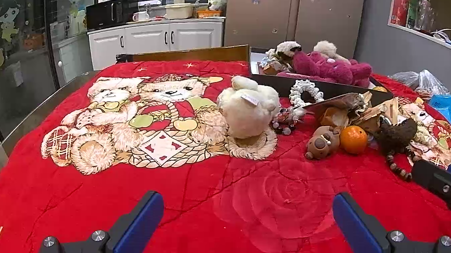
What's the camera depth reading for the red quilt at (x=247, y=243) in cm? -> 14.4 cm
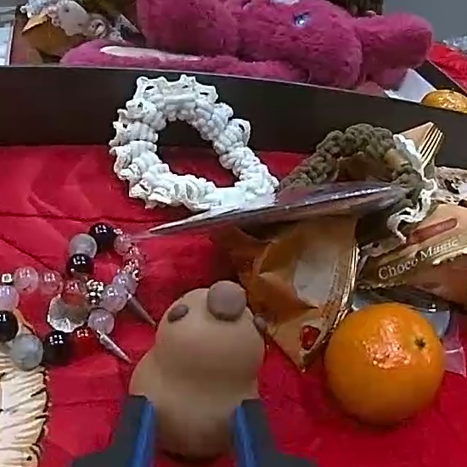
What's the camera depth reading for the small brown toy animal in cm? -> 12.0 cm
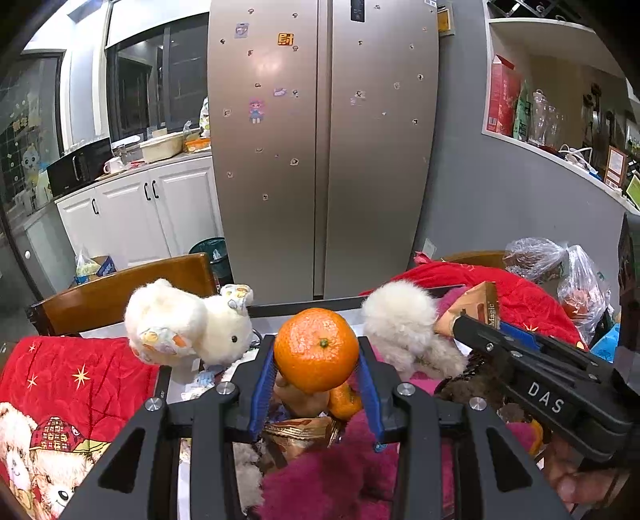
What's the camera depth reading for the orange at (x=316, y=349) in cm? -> 9.3 cm
